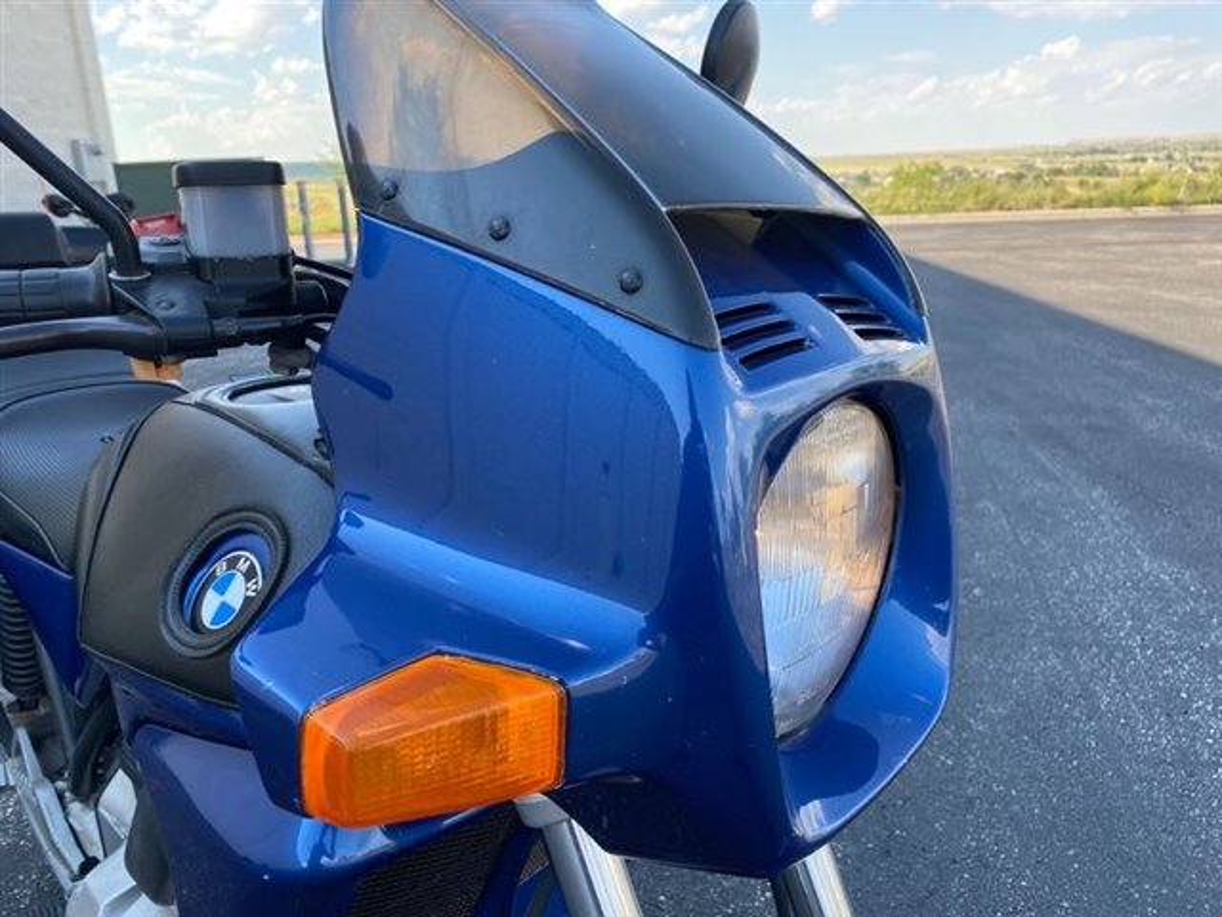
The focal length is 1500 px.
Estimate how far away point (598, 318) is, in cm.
67.3
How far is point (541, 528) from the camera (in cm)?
67.6
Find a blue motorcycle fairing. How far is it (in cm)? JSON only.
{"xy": [600, 551], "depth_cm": 66.3}
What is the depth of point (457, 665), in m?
0.672
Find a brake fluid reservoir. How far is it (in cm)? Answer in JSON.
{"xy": [233, 209], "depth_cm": 95.1}
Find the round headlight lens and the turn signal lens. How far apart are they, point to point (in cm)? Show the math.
Round headlight lens: pixel (821, 554), depth: about 74.8 cm
Turn signal lens: pixel (432, 742), depth: about 65.8 cm
Gap across the image: about 19.9 cm
Depth gap = 74.8 - 65.8 = 9.0 cm
Distance = sqrt(gap across the image^2 + depth gap^2) = sqrt(19.9^2 + 9.0^2) = 21.8 cm
